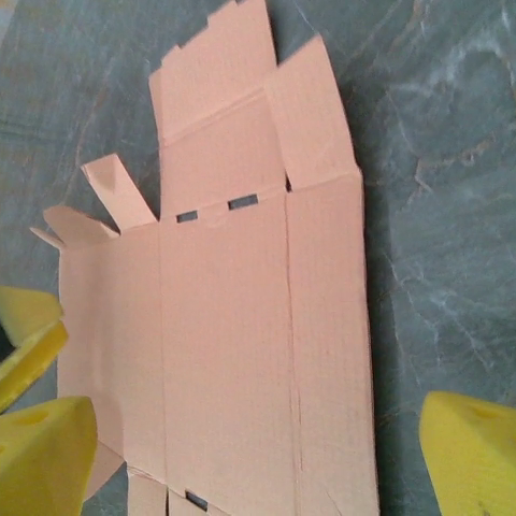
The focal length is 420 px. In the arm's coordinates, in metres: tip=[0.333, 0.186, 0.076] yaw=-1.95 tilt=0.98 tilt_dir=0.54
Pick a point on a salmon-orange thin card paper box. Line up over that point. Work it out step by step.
Salmon-orange thin card paper box: pixel (218, 349)
Where the gripper would land: (399, 375)
Gap right in the image ≈ -0.087 m
Gap up in the image ≈ 0.000 m
Image right, in the arm's axes = (cos(yaw), sin(yaw)) = (cos(-1.95), sin(-1.95)) = (-0.370, -0.929)
Image up, in the arm's axes = (-sin(yaw), cos(yaw)) = (0.929, -0.370)
Move = gap right × image right + gap up × image up = -0.087 × (-0.370, -0.929) + 0.000 × (0.929, -0.370) = (0.032, 0.081) m
Goal = tip + move = (0.333, 0.186) + (0.032, 0.081) = (0.365, 0.267) m
Length of the move = √(0.032² + 0.081²) = 0.087 m
Lined up to begin with (within 0.02 m)? 0.087 ≥ 0.02, so no
